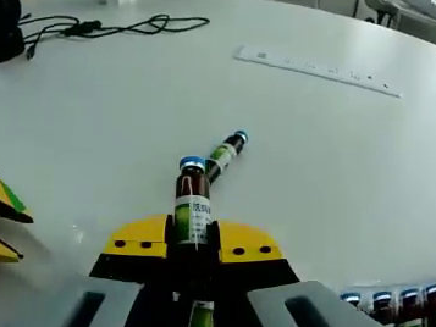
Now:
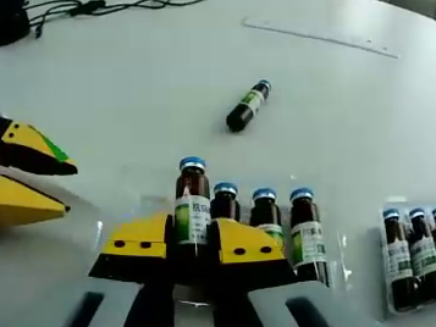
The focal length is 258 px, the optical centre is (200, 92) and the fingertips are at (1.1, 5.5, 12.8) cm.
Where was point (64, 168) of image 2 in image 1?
[21, 218]
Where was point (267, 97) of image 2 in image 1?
[242, 149]
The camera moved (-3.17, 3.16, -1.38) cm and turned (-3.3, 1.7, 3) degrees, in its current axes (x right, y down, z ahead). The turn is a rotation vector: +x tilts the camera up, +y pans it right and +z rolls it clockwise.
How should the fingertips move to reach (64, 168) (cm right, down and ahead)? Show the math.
Same point in image 1: (21, 218)
Lens distortion: too large to triangulate
Depth by eye ≈ 13.6 cm
Right of the camera ≈ -8.3 cm
Down from the camera ≈ 4.7 cm
From the fingertips = (right, down, depth) - fingertips = (-8.3, 4.7, 13.6) - (1.1, 5.5, 12.8) = (-9.4, -0.8, 0.8) cm
Is that point where the fingertips would close? no
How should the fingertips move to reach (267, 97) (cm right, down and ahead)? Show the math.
Same point in image 1: (242, 149)
Lens distortion: small
Corrected for the turn = (242, 149) rotated by (3.3, -1.7, -3) degrees = (236, 131)
Disparity in y = 131 - 97 = 34 px
Pixels from centre = 131 - 92 = 39 px
Depth = (focal length · move down - pixels from centre · move ahead) / disparity = (258 · 3.16 - 39 · (-1.38)) / 34 = (815.28 - (-53.82)) / 34 = 869.1 / 34 = 25.6 cm
Right of the camera ≈ 6.8 cm
Down from the camera ≈ 0.5 cm
From the fingertips = (right, down, depth) - fingertips = (6.8, 0.5, 25.6) - (1.1, 5.5, 12.8) = (5.7, -5.0, 12.8) cm
Is that point where the fingertips would close? no
